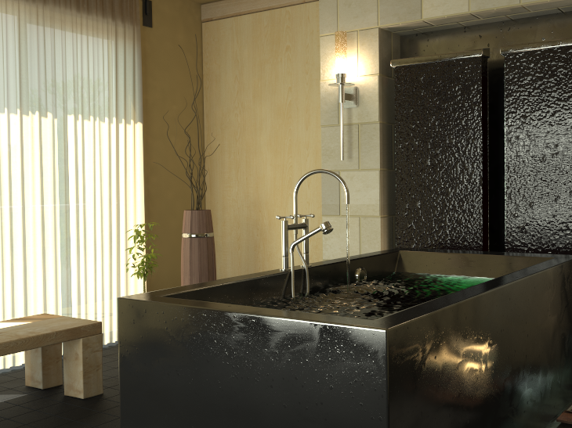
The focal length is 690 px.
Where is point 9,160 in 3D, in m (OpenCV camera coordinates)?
(-1.72, -0.33, 4.42)

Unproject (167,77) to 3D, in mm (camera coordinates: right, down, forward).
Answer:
(-934, -1076, 5535)

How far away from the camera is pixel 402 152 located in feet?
14.5

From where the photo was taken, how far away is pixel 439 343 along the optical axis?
210 centimetres

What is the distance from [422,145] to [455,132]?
0.76 feet

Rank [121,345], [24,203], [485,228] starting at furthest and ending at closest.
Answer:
[24,203], [485,228], [121,345]

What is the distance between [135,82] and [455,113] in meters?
2.41

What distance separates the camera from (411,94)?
4.37m

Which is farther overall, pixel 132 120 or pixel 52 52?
pixel 132 120

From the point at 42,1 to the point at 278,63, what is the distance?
5.65ft

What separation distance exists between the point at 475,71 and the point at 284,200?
1.88m

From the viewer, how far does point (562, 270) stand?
3.23m

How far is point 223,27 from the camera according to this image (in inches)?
224

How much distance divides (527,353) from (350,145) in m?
2.18

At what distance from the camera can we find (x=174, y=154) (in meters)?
5.60

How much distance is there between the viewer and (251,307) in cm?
219

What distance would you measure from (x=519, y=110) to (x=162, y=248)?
2920 mm

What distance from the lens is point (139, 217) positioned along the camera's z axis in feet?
17.3

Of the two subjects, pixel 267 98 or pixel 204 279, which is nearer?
pixel 204 279

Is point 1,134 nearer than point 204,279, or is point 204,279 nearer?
point 1,134

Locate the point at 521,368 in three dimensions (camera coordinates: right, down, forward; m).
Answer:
(0.94, 0.62, 2.74)

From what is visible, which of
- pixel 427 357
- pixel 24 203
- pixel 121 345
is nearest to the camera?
pixel 427 357

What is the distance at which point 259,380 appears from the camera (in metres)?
2.09
